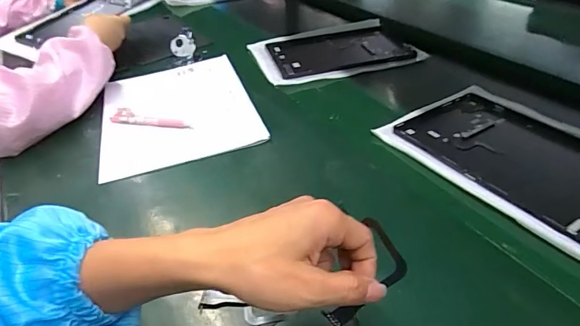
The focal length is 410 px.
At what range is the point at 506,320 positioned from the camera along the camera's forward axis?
31.6 centimetres

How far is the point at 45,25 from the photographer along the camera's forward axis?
0.82 metres

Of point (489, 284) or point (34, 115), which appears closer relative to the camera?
point (489, 284)

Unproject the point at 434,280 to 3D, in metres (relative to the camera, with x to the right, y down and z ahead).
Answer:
(0.122, 0.099, 0.347)

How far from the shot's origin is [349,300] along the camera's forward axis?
24.7 cm

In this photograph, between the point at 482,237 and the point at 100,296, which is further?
the point at 482,237

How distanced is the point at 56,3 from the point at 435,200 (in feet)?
3.30

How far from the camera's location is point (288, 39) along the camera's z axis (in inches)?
33.33

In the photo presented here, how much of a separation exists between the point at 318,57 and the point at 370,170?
0.36 metres

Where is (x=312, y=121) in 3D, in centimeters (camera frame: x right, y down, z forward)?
(3.3, -6.0, 59.4)

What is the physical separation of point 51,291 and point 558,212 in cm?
44.0

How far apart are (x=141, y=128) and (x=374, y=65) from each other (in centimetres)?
40.6

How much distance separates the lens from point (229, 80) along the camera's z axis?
0.67 metres

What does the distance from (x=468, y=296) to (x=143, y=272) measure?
0.25 m

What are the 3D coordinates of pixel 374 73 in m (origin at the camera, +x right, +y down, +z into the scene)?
(0.147, -0.156, 0.717)

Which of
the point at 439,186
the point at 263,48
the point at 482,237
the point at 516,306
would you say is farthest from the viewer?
the point at 263,48

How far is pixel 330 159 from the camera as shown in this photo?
0.50 m

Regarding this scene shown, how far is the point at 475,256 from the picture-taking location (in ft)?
1.21

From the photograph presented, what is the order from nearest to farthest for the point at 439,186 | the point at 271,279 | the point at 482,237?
the point at 271,279
the point at 482,237
the point at 439,186

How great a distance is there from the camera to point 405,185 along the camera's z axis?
0.44 metres

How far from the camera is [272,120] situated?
61.8 centimetres

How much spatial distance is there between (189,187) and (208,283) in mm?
274

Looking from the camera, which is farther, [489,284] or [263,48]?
[263,48]
